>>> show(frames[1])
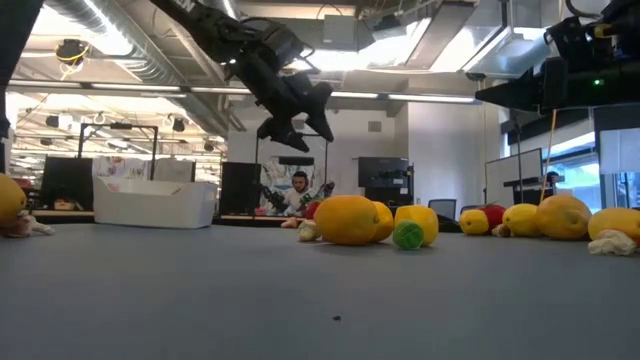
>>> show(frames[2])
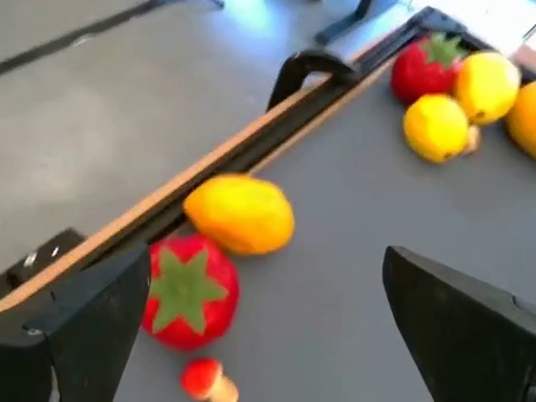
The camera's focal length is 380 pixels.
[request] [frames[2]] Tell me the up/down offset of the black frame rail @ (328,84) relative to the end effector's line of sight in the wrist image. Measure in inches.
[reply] up: 1.3
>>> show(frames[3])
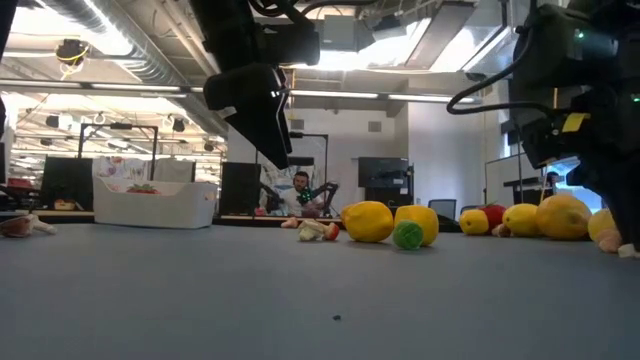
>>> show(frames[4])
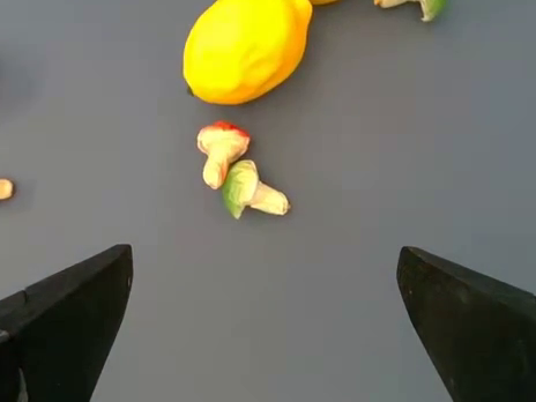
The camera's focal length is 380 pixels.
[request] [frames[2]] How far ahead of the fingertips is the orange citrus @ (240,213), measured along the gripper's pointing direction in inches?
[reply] 5.5
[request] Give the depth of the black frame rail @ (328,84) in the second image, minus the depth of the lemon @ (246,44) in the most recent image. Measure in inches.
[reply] 8.6
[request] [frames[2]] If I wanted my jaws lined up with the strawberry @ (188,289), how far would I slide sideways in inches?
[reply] left: 1.4
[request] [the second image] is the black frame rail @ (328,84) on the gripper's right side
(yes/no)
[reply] Yes.
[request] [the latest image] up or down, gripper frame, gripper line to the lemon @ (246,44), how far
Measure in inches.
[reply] up: 2.5
